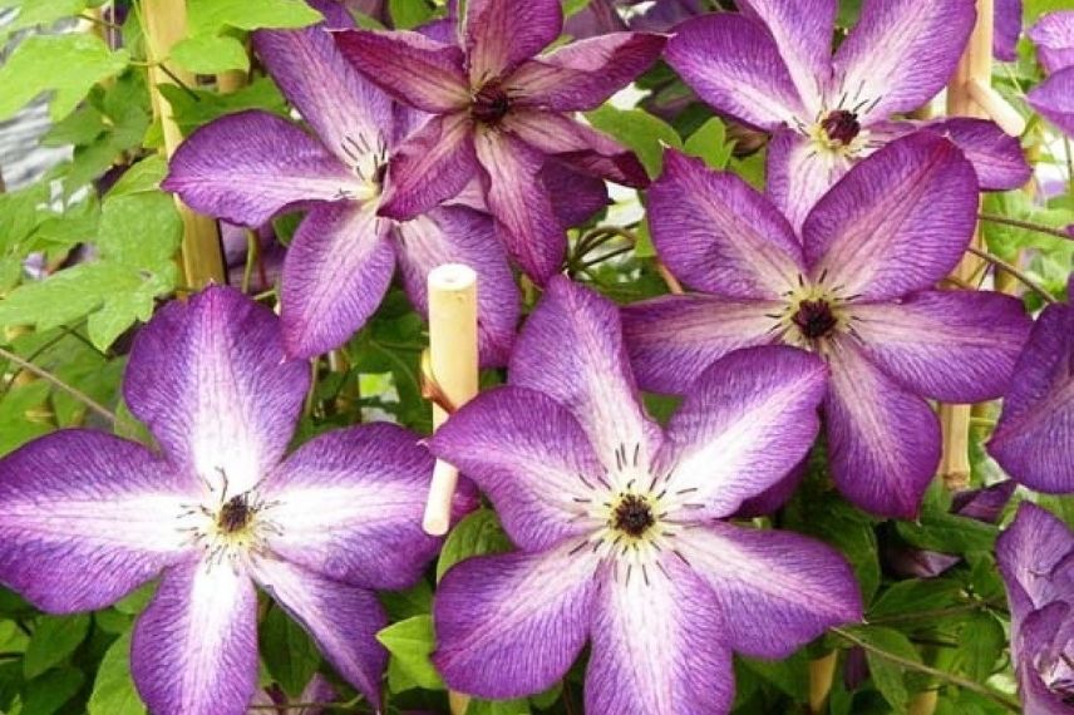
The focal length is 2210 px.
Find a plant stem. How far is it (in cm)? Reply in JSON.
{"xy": [932, 670], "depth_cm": 56.5}
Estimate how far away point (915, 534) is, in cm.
59.8
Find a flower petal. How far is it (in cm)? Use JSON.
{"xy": [216, 388], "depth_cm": 53.8}
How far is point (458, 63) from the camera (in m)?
0.508
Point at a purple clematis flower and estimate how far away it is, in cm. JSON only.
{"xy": [632, 521], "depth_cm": 52.2}
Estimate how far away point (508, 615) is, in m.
0.511
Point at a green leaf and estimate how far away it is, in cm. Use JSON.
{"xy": [638, 133], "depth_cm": 57.1}
